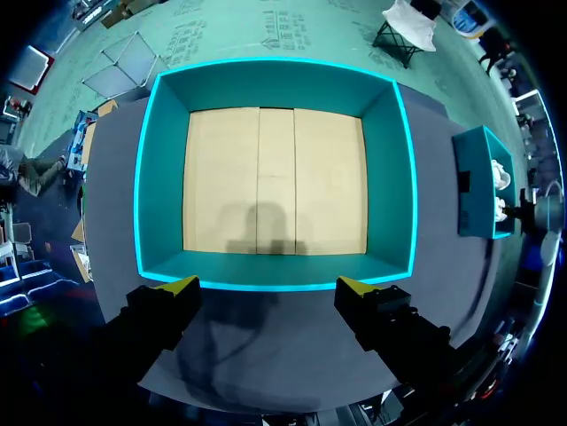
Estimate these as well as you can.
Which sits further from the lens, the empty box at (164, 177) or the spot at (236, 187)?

spot at (236, 187)

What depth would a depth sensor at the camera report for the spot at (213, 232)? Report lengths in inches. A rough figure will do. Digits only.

13

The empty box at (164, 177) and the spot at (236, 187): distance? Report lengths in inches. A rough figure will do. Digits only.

5

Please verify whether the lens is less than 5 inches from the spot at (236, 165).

nope

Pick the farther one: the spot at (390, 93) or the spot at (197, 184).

spot at (197, 184)

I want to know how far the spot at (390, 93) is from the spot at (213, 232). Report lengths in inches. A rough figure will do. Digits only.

15

